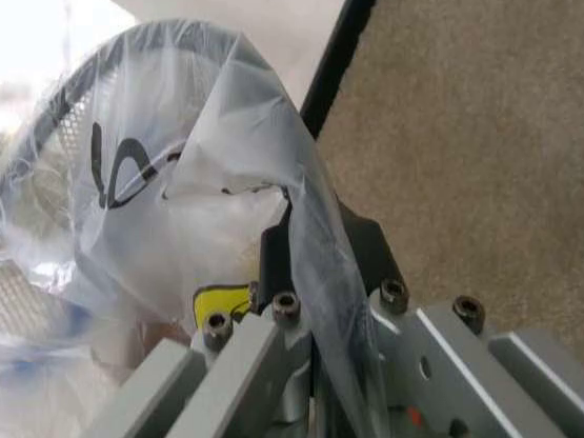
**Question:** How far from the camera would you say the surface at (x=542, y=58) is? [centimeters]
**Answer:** About 35.6cm

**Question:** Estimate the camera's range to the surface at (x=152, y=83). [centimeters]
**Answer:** About 12.8cm

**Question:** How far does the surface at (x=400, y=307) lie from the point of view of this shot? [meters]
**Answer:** About 0.093m

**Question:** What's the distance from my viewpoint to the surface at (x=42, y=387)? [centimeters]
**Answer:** About 16.9cm

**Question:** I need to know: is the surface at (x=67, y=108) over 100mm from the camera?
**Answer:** Yes

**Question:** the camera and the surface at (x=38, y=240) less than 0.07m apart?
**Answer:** No

